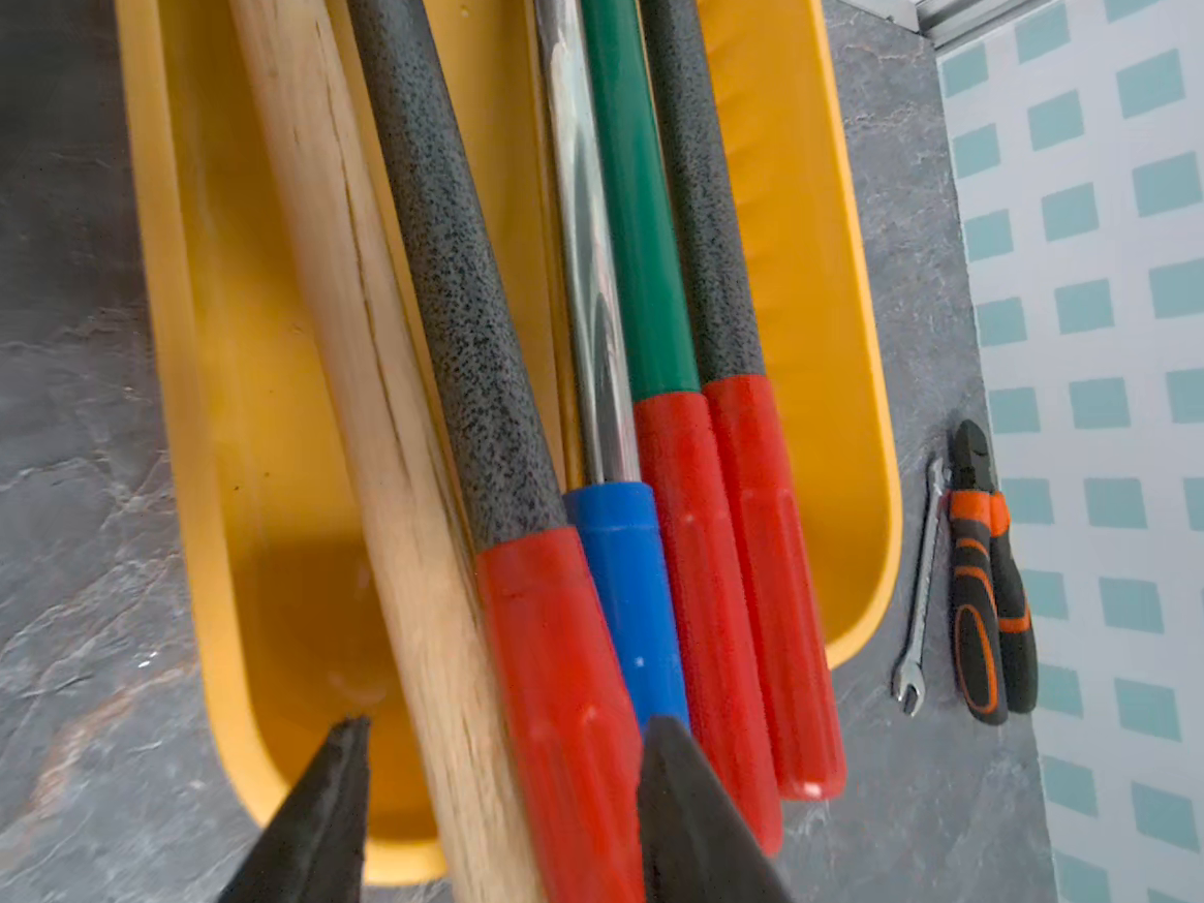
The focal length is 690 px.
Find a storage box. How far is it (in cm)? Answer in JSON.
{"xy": [252, 421], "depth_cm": 21.2}
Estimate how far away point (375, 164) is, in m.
0.19
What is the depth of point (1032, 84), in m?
0.49
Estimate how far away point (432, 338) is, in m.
0.17
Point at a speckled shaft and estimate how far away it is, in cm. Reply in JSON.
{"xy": [691, 209], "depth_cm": 24.3}
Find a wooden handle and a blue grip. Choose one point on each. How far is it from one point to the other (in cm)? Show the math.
Wooden handle: at (325, 209), depth: about 17.6 cm
Blue grip: at (629, 596), depth: about 17.6 cm
Gap in the image plane: about 12.0 cm
Depth gap = 17.6 - 17.6 = 0.0 cm
Distance = sqrt(gap in the image plane^2 + depth gap^2) = sqrt(12.0^2 + 0.0^2) = 12.0 cm
